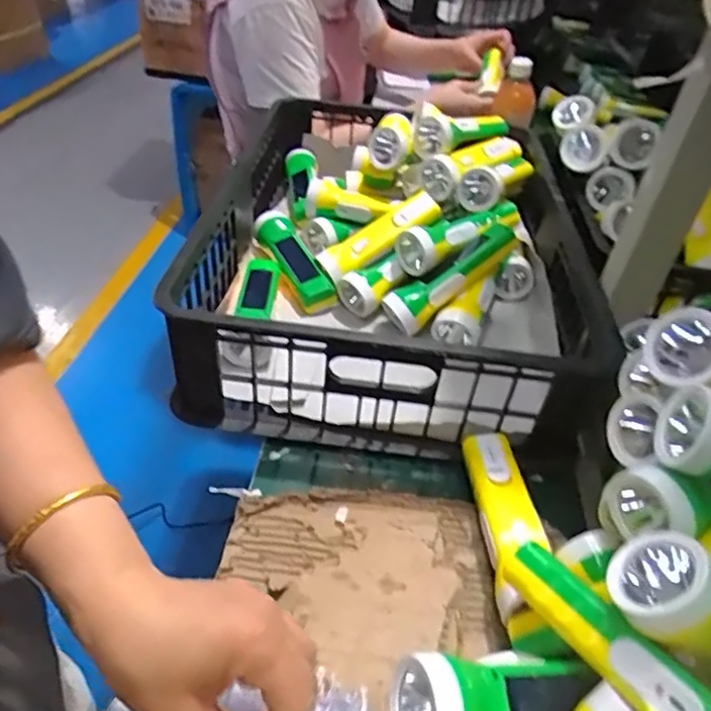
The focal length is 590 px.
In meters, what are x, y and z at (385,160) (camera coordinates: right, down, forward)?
(0.038, -0.248, 0.744)

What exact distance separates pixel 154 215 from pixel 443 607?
6.719 ft

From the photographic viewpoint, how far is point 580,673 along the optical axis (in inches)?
13.21

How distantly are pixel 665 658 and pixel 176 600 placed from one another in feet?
0.824

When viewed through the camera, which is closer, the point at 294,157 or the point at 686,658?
the point at 686,658

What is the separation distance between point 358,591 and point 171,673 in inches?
7.91

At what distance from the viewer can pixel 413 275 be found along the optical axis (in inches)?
26.43

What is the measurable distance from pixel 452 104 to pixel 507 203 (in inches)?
18.72

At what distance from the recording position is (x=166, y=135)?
2.098 metres

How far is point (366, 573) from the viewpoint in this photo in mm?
453

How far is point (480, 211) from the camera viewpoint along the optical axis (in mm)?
706

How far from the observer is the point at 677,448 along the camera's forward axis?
36.0cm

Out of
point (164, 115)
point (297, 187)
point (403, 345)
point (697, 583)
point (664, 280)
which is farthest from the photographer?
point (164, 115)

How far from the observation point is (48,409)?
0.324 meters

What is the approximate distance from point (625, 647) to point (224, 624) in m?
0.209

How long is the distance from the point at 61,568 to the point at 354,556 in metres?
0.236

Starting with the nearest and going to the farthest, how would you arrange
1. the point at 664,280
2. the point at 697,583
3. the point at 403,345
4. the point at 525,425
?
the point at 697,583
the point at 403,345
the point at 525,425
the point at 664,280

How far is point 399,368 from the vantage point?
1.614 feet

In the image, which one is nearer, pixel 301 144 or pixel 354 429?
pixel 354 429

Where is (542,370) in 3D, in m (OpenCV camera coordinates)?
(0.153, 0.012, 0.477)

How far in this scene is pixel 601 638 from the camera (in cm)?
32.0

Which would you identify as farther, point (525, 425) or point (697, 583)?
point (525, 425)

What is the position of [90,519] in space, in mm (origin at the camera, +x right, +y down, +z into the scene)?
(-138, 85, 304)
